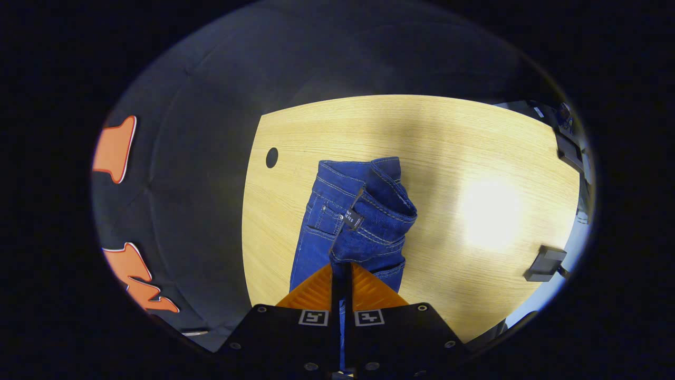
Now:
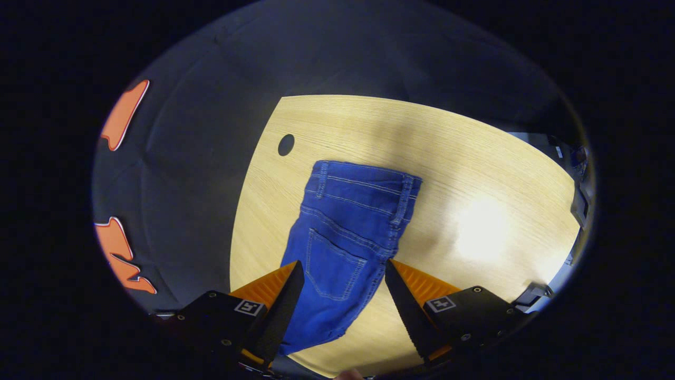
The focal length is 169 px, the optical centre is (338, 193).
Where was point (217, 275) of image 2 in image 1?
[233, 287]
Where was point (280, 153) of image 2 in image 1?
[268, 166]
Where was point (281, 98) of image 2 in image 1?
[261, 116]
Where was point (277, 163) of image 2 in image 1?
[267, 175]
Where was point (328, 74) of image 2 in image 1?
[299, 86]
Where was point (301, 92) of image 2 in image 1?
[279, 107]
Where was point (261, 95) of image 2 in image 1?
[243, 116]
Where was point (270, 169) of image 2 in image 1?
[262, 182]
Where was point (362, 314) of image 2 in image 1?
hidden
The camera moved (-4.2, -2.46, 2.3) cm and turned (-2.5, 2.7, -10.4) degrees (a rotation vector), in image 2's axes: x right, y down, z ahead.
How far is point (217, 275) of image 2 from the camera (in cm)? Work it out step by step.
Same point in image 1: (233, 287)
Lens distortion: too large to triangulate
Estimated depth ≈ 45.9 cm
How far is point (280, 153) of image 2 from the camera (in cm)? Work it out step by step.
Same point in image 1: (268, 166)
Lens distortion: too large to triangulate
Estimated depth ≈ 36.8 cm
